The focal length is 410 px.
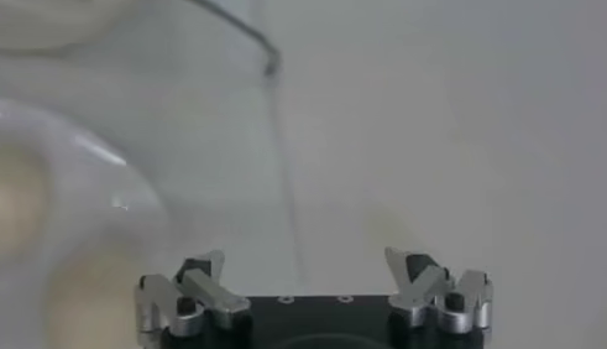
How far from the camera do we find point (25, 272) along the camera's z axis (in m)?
0.292

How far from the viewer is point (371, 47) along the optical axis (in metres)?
0.440

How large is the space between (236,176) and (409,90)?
212mm

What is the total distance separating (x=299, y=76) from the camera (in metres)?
0.477

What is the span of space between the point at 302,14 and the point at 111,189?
28.8 centimetres

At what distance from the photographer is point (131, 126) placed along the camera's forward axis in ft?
1.307

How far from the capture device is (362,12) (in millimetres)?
446

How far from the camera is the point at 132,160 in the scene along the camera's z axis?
38.8cm

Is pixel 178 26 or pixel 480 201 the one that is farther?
pixel 178 26

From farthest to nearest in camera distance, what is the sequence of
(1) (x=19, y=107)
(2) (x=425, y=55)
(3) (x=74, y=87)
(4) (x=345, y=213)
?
(4) (x=345, y=213), (2) (x=425, y=55), (3) (x=74, y=87), (1) (x=19, y=107)

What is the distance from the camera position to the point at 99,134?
0.369 metres

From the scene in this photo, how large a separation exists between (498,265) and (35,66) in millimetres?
445

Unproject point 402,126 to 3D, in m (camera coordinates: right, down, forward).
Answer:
(0.101, -0.049, 0.422)

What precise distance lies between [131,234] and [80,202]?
0.052m

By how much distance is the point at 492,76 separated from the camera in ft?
1.275

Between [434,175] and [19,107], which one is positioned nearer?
[19,107]

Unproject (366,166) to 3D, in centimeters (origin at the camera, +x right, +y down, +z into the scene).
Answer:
(6.8, -0.9, 44.6)

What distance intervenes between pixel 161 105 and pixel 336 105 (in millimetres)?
192

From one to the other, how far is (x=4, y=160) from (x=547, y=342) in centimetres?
46.2

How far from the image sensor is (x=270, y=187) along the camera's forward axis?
0.475 meters

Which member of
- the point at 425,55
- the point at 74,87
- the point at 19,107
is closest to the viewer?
the point at 19,107

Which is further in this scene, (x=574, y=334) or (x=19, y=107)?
(x=574, y=334)

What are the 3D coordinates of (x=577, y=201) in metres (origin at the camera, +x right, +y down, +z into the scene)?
(0.248, 0.024, 0.379)
